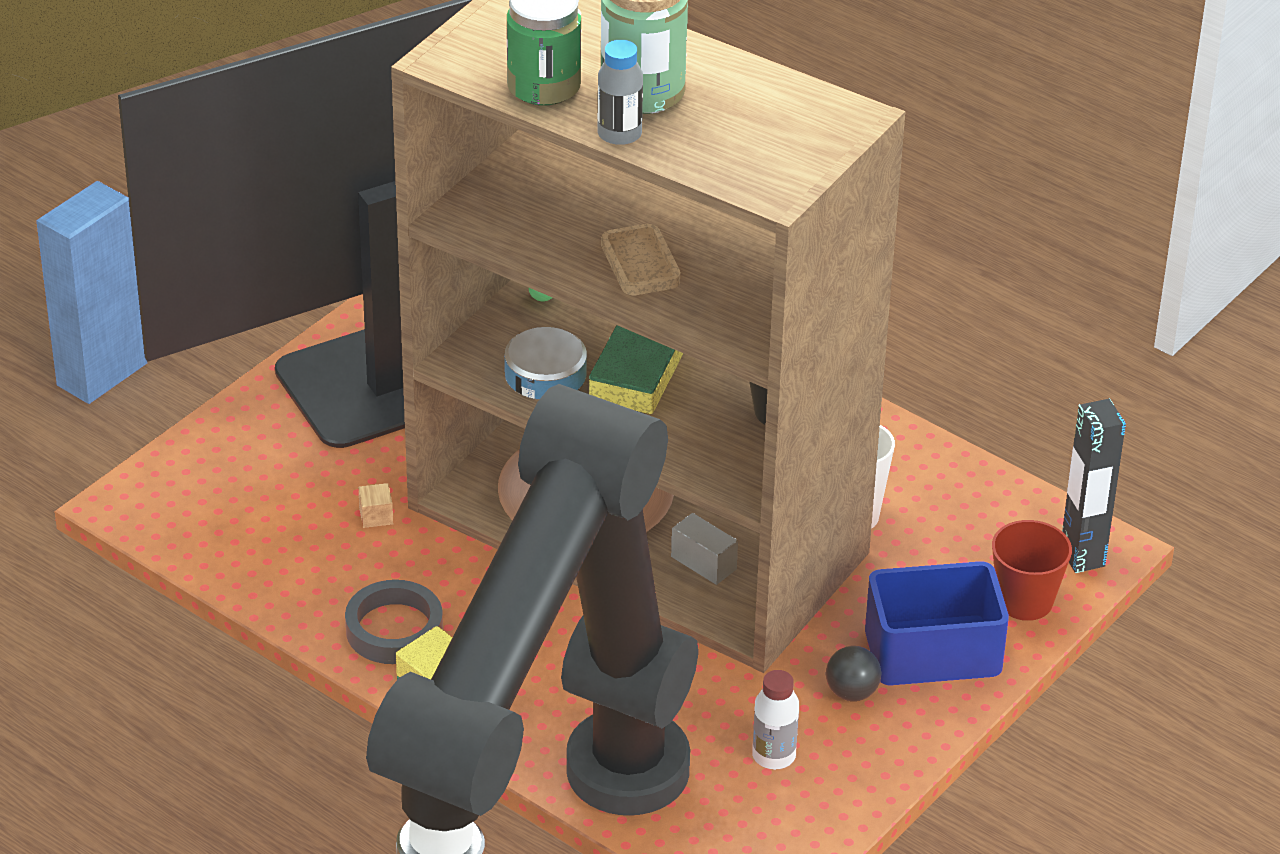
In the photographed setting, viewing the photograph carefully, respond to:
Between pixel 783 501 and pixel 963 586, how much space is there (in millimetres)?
274

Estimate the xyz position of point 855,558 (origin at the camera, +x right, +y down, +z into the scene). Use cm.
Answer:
(22.9, 14.0, 369.2)

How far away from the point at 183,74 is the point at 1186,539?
1.912 metres

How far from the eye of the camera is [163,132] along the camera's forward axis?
3551mm

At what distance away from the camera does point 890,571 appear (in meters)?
3.593

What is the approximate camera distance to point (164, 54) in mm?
5798

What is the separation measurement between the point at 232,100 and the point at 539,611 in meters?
0.821

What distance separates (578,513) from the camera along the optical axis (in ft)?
9.965

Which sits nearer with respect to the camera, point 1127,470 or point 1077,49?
point 1127,470

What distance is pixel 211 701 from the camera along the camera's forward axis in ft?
15.544

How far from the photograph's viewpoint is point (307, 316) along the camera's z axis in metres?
5.360

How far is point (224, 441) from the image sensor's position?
12.602 ft

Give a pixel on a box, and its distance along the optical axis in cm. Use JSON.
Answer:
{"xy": [1093, 483], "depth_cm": 362.1}

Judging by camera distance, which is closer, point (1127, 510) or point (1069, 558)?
point (1069, 558)

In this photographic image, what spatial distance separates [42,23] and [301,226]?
2050 mm

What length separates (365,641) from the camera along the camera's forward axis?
11.732 ft

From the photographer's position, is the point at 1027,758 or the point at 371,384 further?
the point at 1027,758

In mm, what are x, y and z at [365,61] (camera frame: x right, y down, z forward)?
(-286, -381, 3623)
